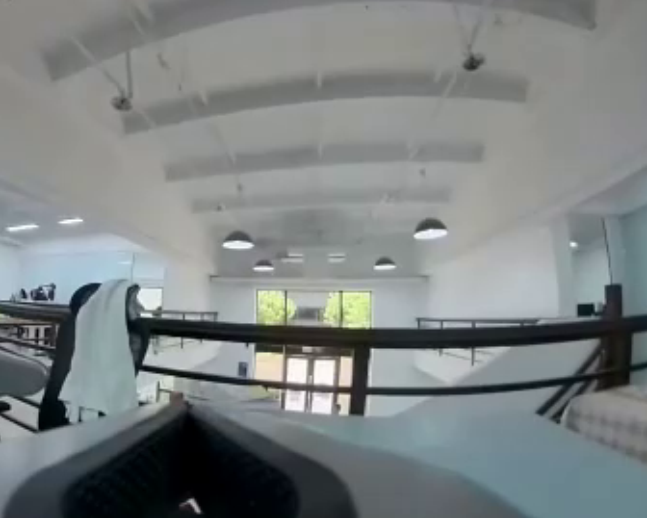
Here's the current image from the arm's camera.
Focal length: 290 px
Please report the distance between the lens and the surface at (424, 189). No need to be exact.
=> ~6.1 m.
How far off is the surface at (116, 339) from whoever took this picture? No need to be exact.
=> ~0.8 m.
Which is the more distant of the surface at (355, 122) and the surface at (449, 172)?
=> The surface at (449, 172).
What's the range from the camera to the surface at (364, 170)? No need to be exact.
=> ~5.3 m.
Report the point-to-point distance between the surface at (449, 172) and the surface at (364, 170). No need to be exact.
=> ~1.6 m.
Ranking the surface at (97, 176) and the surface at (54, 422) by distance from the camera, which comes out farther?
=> The surface at (97, 176).
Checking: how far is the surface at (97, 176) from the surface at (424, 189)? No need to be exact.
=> ~5.9 m.
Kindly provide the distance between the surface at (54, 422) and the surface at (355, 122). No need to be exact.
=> ~4.6 m.
